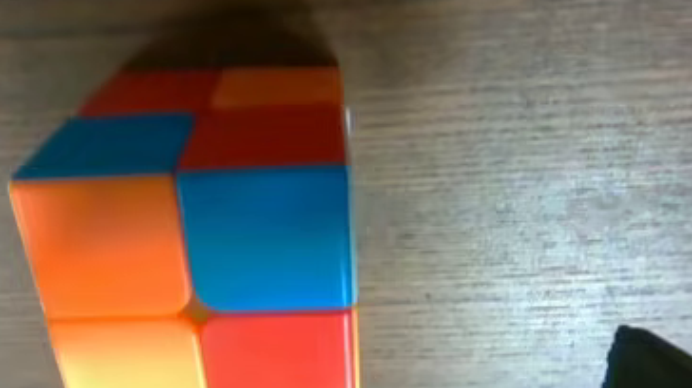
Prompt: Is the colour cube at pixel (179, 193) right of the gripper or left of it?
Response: left

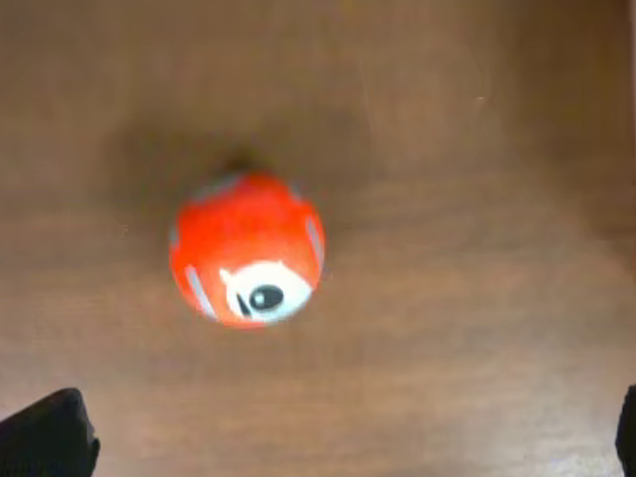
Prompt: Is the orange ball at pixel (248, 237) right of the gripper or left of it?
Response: left

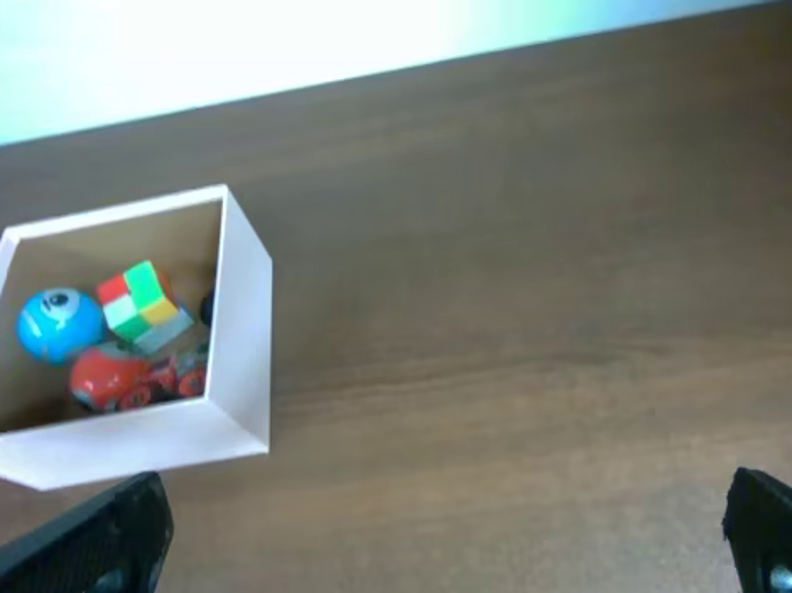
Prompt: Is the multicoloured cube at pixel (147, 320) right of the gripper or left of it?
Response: left

